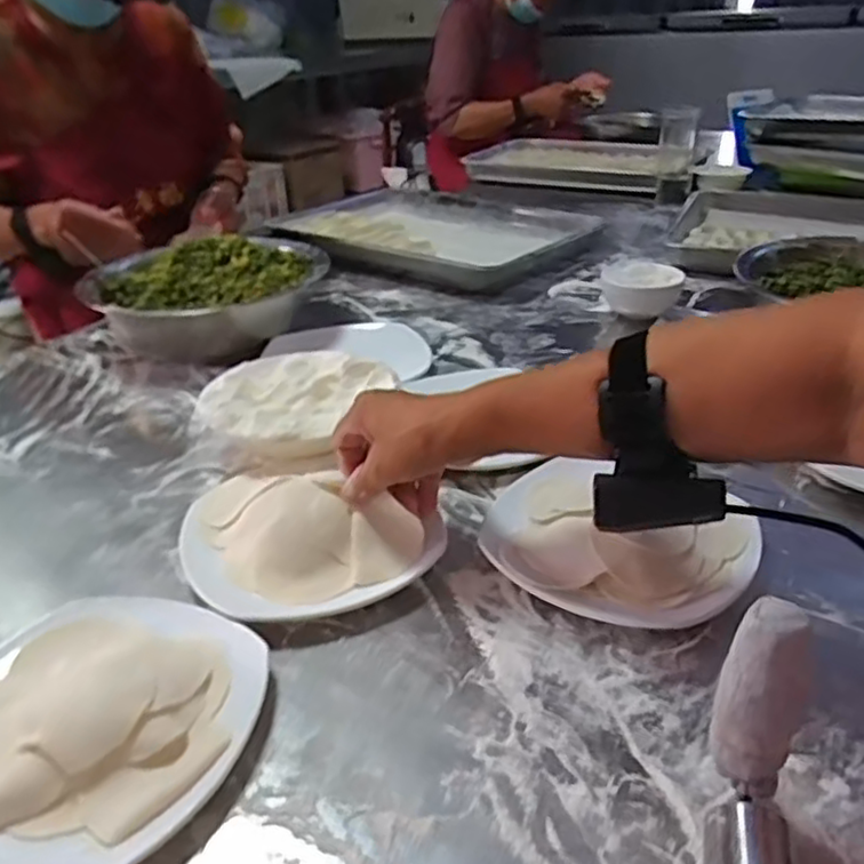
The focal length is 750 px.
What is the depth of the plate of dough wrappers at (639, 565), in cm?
52.7
